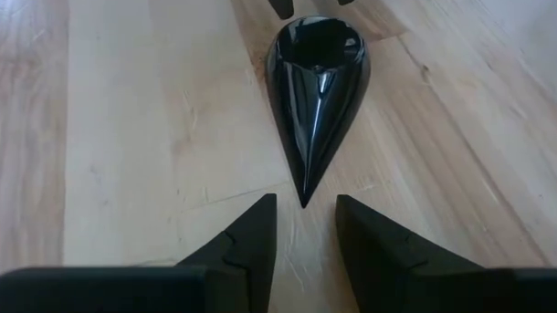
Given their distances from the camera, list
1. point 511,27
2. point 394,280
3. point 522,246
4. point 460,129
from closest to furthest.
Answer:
point 394,280
point 522,246
point 460,129
point 511,27

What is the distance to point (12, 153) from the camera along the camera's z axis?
12.8cm

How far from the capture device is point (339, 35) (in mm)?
132

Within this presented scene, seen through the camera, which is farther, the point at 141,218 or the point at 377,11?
the point at 377,11

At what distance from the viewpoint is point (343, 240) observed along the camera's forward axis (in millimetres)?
96

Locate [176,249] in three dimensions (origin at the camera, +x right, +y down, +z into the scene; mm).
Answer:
(-37, 34, 109)

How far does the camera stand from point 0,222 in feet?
0.379

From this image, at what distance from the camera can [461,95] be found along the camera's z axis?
5.17 inches

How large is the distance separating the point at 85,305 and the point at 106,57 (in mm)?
147

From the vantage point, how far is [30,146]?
129 mm

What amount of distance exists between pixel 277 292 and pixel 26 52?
0.173 metres

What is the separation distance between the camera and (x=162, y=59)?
0.482ft

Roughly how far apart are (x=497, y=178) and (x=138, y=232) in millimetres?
140

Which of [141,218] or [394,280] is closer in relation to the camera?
[394,280]

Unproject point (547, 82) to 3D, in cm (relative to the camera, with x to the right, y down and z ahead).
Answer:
(12.1, -3.3, 13.2)

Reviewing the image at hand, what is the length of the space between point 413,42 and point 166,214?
13.9 cm

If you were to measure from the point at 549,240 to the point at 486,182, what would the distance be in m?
0.027

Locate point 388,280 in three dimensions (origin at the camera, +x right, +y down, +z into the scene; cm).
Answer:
(2.5, 2.8, 6.6)

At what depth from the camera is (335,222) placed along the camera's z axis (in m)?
0.110

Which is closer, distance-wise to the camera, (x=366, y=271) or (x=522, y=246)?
(x=366, y=271)

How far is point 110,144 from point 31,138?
0.038 meters

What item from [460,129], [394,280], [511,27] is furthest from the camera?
[511,27]

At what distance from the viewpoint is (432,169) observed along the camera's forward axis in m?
0.118
